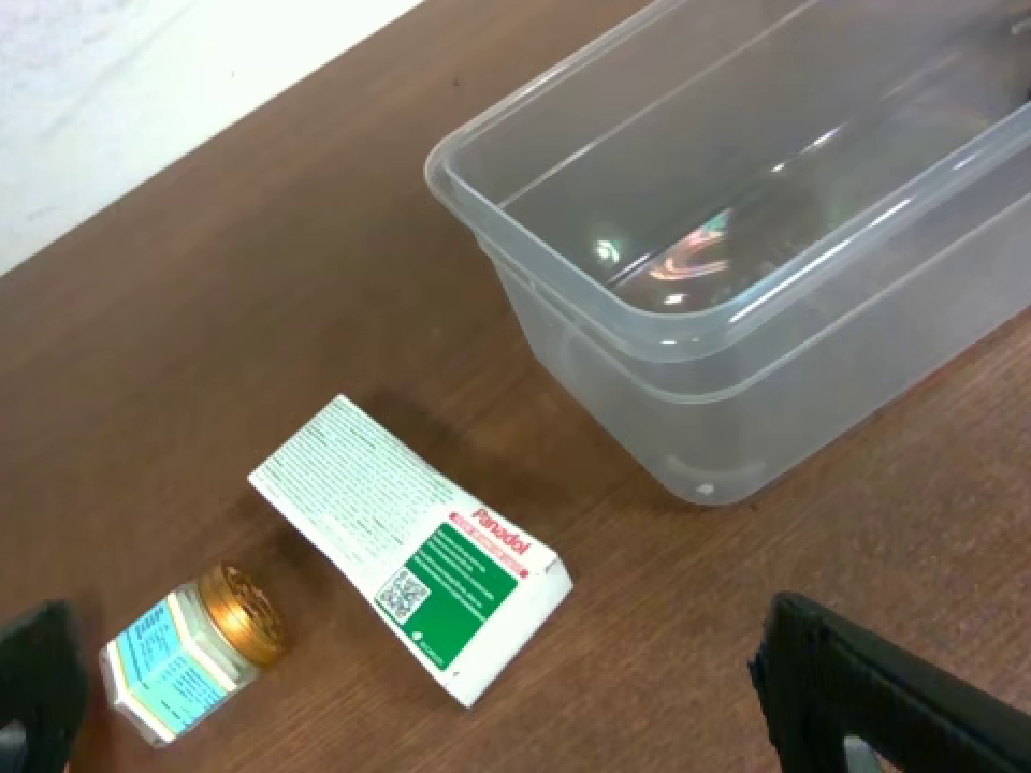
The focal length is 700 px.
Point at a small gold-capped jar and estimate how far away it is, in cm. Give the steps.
Location: (202, 643)
Opposite edges: (154, 608), (227, 698)
Size in pixels = sqrt((227 - 154)^2 + (698 - 608)^2) = 116 px
True size ≈ 3.8 cm
Distance = focal length * true size / size in pixels = 700 * 3.8 / 116 = 22.9 cm
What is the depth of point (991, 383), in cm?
22.0
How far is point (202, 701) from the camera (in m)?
0.226
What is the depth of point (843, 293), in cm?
18.1
